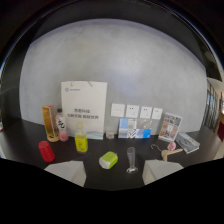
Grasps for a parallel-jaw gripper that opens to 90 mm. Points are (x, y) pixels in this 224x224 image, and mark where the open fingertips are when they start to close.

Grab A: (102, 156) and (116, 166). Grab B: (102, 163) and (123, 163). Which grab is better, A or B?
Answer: A

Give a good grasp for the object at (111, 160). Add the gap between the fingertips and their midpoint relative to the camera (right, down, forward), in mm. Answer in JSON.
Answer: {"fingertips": [[98, 160], [118, 160]], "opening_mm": 90, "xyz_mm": [-16, 218, 352]}

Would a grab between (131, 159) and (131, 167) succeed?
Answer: No

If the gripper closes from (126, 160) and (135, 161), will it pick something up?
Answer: Yes

